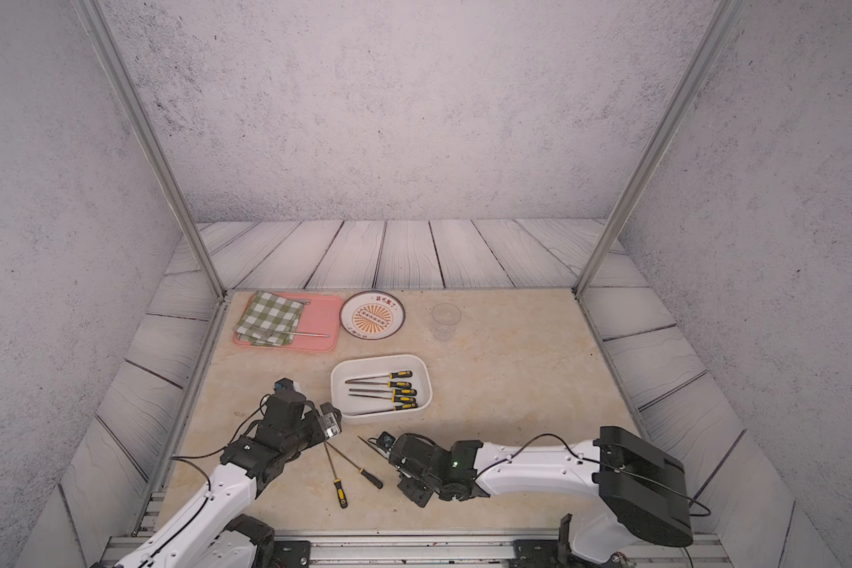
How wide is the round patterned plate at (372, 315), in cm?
18.7
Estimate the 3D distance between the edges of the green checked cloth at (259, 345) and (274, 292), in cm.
18.5
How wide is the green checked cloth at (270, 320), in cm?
17.5
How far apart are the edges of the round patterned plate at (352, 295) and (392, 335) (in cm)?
19.0
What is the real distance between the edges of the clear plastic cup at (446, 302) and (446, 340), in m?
0.110
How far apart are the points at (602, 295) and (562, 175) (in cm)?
42.2
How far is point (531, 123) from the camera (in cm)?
88.5
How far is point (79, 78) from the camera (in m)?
0.701
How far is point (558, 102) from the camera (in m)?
0.850
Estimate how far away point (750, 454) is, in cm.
70.1
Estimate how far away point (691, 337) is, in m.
0.837
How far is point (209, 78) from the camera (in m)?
0.811
